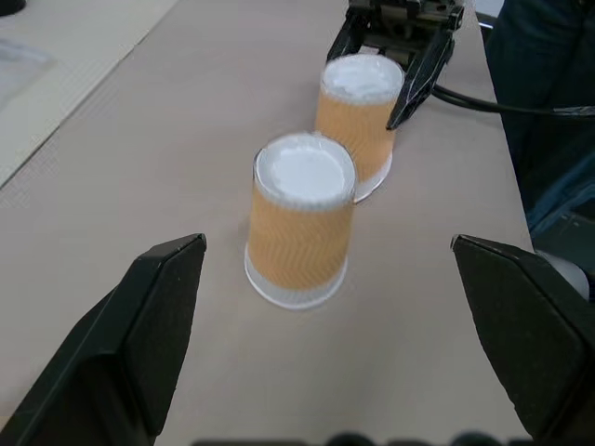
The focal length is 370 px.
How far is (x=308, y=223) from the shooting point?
0.188m

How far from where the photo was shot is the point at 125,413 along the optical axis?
0.063 m

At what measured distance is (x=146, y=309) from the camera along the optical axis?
0.065 m

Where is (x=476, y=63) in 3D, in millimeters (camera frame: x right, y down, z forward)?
(205, -184, 416)

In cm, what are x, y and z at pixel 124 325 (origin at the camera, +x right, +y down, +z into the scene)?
(-2.9, 1.7, 6.1)

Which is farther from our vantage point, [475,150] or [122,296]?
[475,150]

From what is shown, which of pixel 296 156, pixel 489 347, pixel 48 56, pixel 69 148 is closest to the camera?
pixel 489 347

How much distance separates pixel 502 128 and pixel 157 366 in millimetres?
377

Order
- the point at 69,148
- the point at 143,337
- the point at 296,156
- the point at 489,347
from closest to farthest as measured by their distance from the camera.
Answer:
the point at 143,337
the point at 489,347
the point at 296,156
the point at 69,148

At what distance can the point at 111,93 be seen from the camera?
34.5cm

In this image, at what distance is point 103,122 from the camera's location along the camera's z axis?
1.053 ft

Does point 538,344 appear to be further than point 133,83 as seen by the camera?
No

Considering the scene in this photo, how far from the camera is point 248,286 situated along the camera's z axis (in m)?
0.235

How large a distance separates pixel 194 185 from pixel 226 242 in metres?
0.060

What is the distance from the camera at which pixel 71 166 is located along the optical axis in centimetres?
28.8

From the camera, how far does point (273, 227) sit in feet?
0.638

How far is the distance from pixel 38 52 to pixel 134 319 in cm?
44.3

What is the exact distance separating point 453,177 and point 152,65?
31.6 centimetres

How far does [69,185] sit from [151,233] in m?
0.084

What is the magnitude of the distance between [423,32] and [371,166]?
0.333 feet

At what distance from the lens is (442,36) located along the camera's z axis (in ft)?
0.798

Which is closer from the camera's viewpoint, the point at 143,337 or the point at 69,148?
the point at 143,337

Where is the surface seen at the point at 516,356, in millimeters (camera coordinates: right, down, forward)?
(45, 27, 74)
